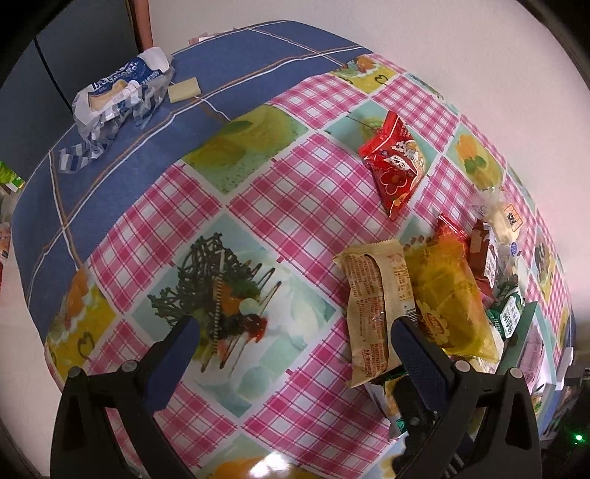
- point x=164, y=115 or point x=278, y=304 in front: point x=278, y=304
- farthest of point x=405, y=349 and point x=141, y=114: point x=141, y=114
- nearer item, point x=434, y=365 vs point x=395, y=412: point x=434, y=365
